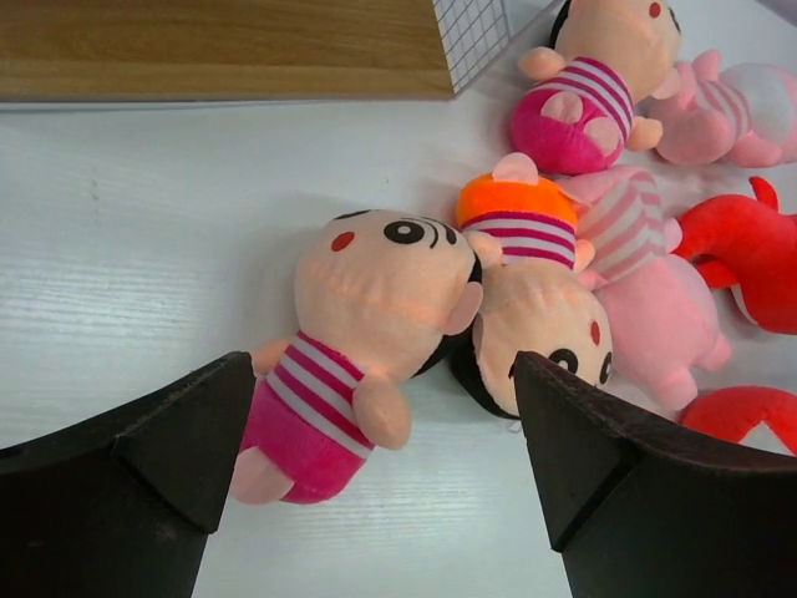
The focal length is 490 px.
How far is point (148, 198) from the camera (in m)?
0.278
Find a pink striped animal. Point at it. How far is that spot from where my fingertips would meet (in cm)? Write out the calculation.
Where the fingertips would meet: at (382, 359), depth ≈ 14.9 cm
Pink striped animal: at (389, 280), depth ≈ 23.6 cm
Forward = object depth - fingertip depth = 23.6 - 14.9 = 8.7 cm
Right of the fingertips ≈ 0.0 cm
Down from the fingertips ≈ -2.8 cm
Total distance = √(forward² + right² + down²) = √(8.7² + 0.0² + (-2.8)²) = 9.1 cm
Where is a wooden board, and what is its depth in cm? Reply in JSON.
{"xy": [162, 50], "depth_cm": 27.9}
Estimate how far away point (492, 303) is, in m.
0.296
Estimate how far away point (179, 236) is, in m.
0.284
